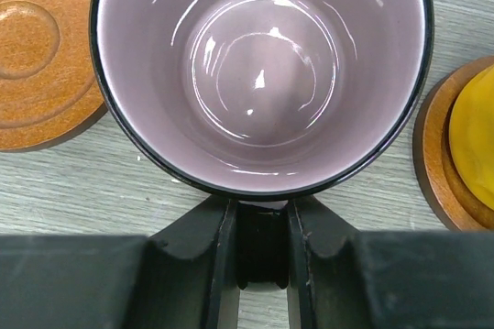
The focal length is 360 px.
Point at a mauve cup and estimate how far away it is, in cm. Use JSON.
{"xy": [261, 38], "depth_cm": 13.3}
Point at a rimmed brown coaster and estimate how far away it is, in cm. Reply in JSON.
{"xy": [461, 212], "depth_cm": 18.0}
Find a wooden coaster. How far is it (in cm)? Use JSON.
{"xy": [39, 93], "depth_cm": 17.1}
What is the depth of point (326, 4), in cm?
12.5
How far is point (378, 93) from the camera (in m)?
0.107
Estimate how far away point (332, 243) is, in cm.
7.3
